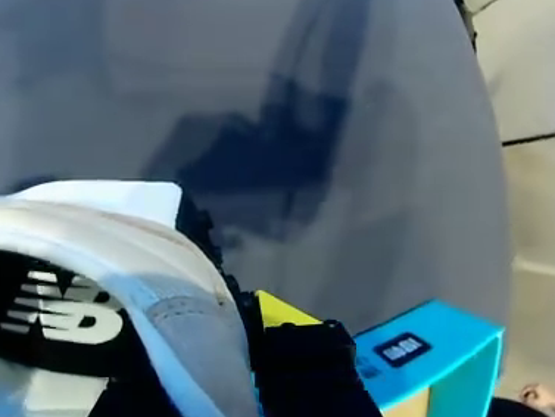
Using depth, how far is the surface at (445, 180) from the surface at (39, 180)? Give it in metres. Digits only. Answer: 0.54
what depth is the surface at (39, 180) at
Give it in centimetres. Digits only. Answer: 28
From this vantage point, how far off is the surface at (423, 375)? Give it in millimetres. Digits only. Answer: 266
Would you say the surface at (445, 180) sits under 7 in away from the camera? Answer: Nope
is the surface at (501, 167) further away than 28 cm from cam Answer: Yep
